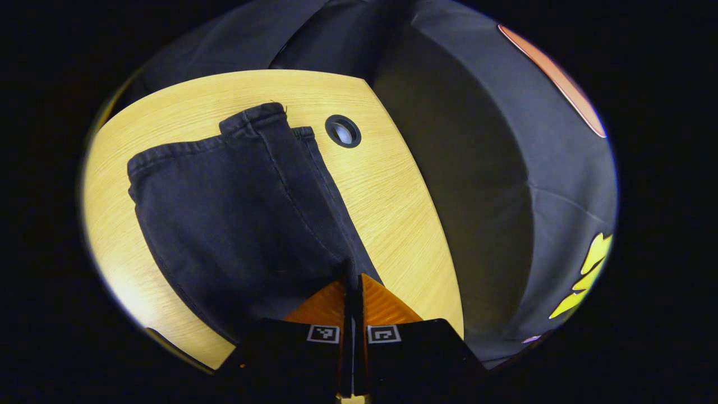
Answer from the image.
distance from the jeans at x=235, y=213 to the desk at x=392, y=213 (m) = 0.189
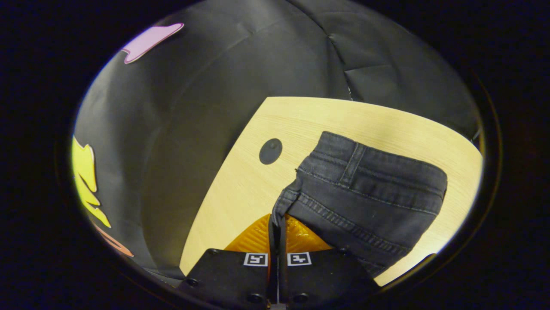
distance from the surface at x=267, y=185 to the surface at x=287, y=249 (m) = 0.160
